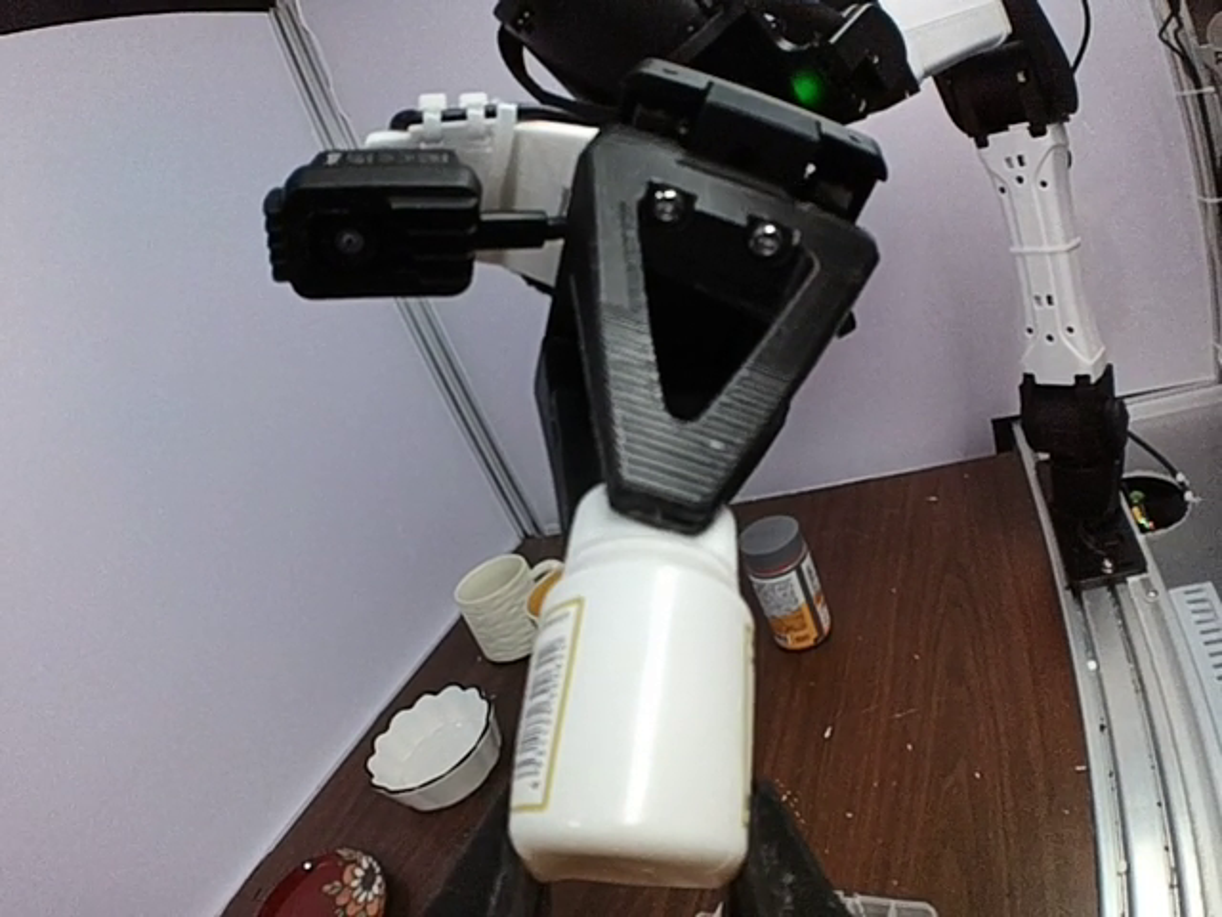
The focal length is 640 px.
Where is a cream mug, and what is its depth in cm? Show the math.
Pixel: (493, 593)
Edge pixels: (481, 651), (517, 556)
Size in the image = √((517 − 481)² + (651 − 556)²) = 102 px
Real size ≈ 11.4 cm
Distance = focal length × real size / size in the image = 640 × 11.4 / 102 = 71.5 cm
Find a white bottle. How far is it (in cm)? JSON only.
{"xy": [631, 793], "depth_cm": 6.7}
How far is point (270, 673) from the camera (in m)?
0.614
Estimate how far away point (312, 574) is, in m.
0.695
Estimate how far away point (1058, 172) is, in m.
0.344
